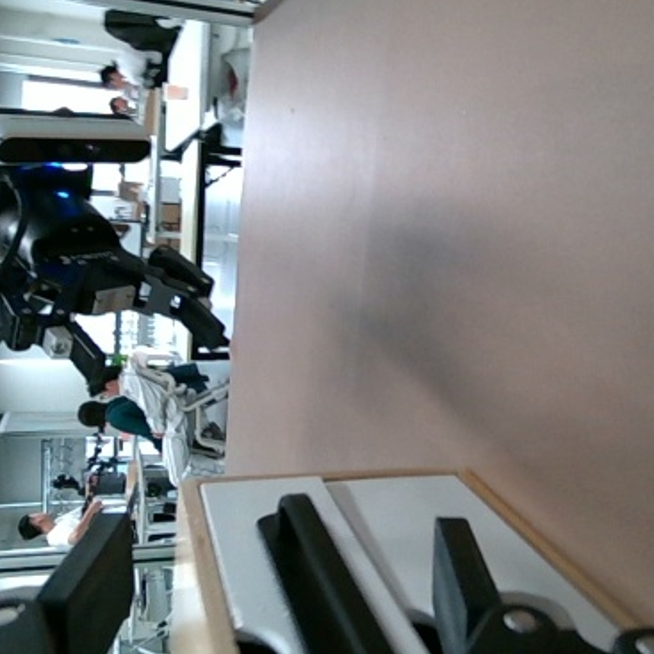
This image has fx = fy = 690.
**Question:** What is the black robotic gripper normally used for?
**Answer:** Grasping and moving objects

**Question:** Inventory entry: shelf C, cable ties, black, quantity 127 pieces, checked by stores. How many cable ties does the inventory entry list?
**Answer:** The entry lists 127 pieces.

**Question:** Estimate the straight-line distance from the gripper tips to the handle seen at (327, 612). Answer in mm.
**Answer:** Approx. 142 mm

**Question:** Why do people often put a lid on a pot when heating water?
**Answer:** A lid traps heat and steam, so the water boils sooner.

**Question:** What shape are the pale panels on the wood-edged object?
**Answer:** Flat and roughly rectangular

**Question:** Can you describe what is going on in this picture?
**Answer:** It is a sideways view of a workspace with a plain tabletop, a black robotic gripper, a wood-edged box with pale panels, and several people in the background.

